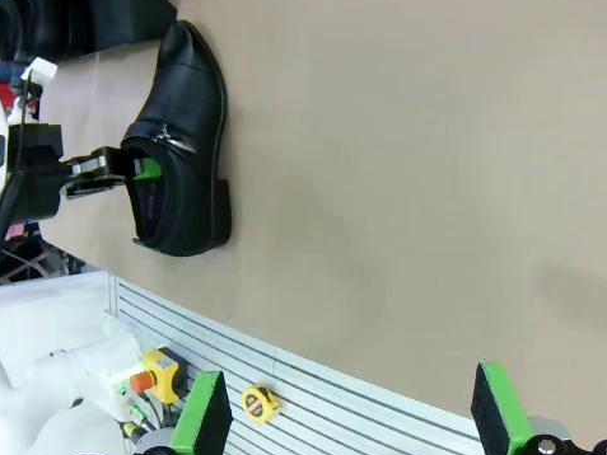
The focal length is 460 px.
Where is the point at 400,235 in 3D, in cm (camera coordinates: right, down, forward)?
(8.0, 0.7, 37.7)

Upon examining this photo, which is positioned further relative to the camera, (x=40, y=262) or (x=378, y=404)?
(x=40, y=262)

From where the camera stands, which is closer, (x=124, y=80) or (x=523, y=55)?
(x=523, y=55)

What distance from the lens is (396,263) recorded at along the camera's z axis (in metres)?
0.38

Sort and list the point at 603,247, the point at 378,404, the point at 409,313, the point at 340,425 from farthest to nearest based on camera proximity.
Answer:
the point at 340,425 → the point at 378,404 → the point at 409,313 → the point at 603,247

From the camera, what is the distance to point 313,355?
0.45 metres

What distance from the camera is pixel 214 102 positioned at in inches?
18.88

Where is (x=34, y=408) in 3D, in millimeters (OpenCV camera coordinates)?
(-497, 321, 698)

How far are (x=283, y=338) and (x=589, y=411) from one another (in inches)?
12.01

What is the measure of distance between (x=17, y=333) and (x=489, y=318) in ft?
6.40

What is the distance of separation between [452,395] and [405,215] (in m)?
0.16

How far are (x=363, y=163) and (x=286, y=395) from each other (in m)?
0.42

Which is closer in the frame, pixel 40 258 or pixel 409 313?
pixel 409 313

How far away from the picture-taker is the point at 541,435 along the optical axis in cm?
9.0

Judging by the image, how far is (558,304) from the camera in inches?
11.74

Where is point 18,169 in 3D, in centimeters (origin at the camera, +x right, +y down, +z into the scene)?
(-24.5, -5.1, 34.3)

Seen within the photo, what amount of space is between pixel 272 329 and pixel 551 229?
0.30 meters

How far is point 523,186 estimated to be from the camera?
0.31m

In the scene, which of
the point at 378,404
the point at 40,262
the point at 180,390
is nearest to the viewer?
the point at 378,404

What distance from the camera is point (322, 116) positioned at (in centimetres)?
41.5

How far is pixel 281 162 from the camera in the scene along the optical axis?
1.480 ft

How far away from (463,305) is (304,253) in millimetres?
163

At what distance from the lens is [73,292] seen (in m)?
1.90
